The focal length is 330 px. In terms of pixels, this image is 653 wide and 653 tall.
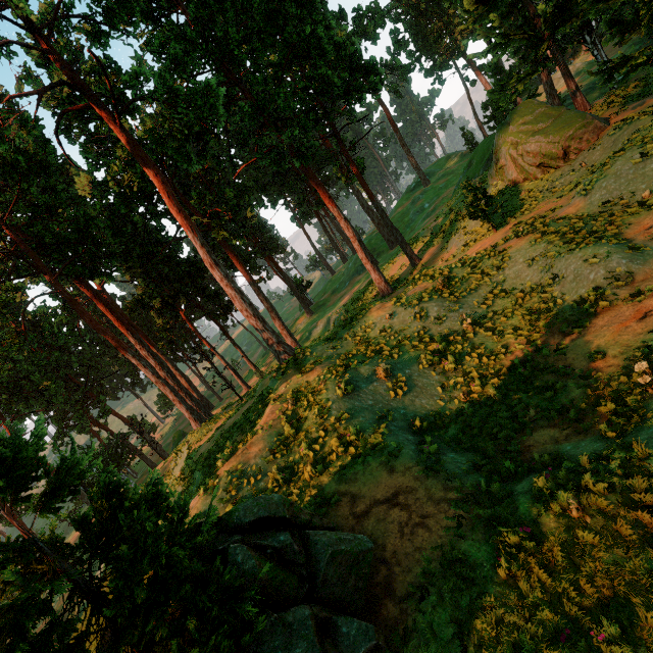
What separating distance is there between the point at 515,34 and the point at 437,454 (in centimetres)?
2556

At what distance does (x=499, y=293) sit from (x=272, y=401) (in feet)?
35.1

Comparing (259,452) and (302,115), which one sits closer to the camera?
(259,452)

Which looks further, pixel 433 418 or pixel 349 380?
pixel 349 380

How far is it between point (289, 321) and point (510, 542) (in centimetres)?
6408

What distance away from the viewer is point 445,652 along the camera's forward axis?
5.17 m

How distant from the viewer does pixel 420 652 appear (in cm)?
530

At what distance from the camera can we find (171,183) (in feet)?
79.8

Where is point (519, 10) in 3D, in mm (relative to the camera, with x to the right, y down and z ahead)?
(11696, -19102, 19750)

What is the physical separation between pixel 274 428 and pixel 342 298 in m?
34.3

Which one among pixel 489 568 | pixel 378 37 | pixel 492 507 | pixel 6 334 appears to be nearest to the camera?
pixel 489 568

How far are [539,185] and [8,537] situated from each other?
81.8 ft

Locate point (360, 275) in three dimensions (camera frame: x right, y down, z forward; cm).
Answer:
(499, -738, 4769)

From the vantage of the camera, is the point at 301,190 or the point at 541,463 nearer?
the point at 541,463

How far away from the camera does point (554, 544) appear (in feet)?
17.6

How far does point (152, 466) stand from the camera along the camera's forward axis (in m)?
54.7

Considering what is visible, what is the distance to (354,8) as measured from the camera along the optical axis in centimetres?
4047

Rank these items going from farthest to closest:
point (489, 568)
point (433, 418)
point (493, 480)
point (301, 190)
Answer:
point (301, 190) > point (433, 418) > point (493, 480) > point (489, 568)

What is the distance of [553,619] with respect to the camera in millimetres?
4723

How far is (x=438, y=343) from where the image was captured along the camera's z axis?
43.0 ft

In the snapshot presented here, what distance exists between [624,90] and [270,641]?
29.6 metres

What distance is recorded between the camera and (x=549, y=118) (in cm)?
1869

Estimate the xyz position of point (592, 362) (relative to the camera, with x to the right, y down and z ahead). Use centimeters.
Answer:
(749, 102, 920)
